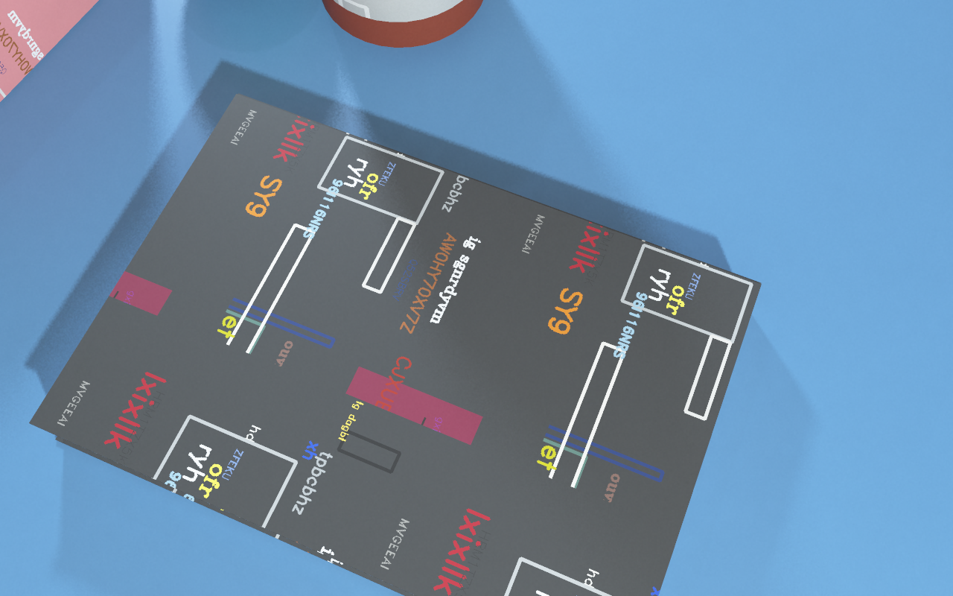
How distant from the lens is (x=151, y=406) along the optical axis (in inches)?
11.32

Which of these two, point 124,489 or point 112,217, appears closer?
point 124,489

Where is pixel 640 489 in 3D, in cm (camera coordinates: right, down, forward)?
(4.8, 5.6, 27.6)

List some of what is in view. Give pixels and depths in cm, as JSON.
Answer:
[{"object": "book", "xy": [407, 368], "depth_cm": 29.2}]

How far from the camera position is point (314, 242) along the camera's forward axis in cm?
31.0

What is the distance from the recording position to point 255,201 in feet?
1.037

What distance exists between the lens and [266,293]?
0.992ft

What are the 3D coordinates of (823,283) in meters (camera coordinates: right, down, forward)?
(0.120, -0.005, 0.324)

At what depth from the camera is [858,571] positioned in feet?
0.938

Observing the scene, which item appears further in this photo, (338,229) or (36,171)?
(36,171)

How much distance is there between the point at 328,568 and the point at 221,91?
184 mm

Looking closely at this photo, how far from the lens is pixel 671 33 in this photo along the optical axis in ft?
1.206

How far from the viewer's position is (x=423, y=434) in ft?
0.930

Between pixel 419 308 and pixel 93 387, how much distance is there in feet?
0.340

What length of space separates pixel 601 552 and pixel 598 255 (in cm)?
9.5

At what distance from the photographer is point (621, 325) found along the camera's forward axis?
29.7 cm

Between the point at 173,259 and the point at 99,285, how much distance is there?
0.124 feet

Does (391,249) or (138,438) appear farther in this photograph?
(391,249)
